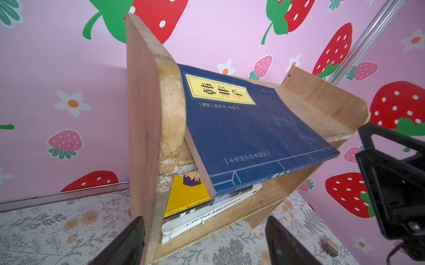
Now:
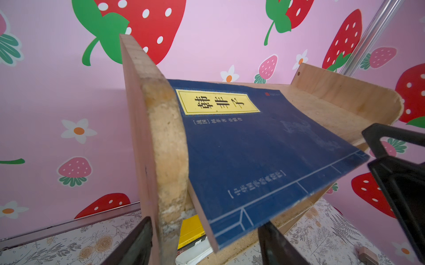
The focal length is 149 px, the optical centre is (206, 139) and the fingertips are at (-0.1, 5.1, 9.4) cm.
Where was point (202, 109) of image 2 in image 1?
[207, 94]
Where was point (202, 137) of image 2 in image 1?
[206, 117]
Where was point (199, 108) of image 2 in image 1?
[204, 93]
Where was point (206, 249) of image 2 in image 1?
[190, 221]
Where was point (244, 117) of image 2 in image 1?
[241, 107]
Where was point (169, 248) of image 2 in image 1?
[161, 201]
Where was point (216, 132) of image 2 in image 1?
[217, 115]
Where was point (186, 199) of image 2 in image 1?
[181, 156]
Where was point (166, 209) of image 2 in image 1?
[164, 160]
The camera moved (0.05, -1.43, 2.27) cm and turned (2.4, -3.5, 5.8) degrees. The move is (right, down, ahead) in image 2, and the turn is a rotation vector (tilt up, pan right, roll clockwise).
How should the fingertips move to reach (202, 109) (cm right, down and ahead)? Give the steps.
In image 1: (207, 94)
Lens distortion: small, but non-square pixels can throw off triangulation
Depth ≈ 13.7 cm
Right of the camera ≈ -0.4 cm
Down from the camera ≈ -2.6 cm
Offset = (right, down, depth) - fingertips = (-0.4, -2.6, 13.7) - (-0.1, 5.1, 9.4) = (-0.3, -7.7, 4.3) cm
Between the fingers? no
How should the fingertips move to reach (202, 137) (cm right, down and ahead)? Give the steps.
In image 1: (206, 117)
Lens distortion: small, but non-square pixels can throw off triangulation
Depth ≈ 11.1 cm
Right of the camera = (x - centre x) · depth / focal length = (202 - 206) · 11.1 / 149 = -0.3 cm
Down from the camera = (y - centre y) · depth / focal length = (137 - 139) · 11.1 / 149 = -0.1 cm
Offset = (right, down, depth) - fingertips = (-0.3, -0.1, 11.1) - (-0.1, 5.1, 9.4) = (-0.2, -5.2, 1.7) cm
Between the fingers? no
